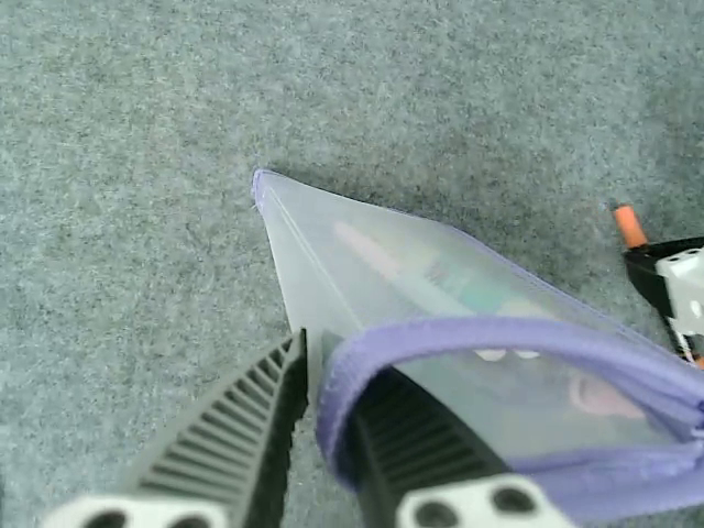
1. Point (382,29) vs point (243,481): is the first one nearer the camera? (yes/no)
No.
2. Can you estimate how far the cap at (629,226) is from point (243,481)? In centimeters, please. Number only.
32.4
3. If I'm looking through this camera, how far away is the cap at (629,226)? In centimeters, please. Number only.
32.9
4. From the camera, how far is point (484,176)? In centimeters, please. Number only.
32.5
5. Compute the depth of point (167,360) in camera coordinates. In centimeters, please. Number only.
28.6
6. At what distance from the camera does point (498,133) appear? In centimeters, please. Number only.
32.9
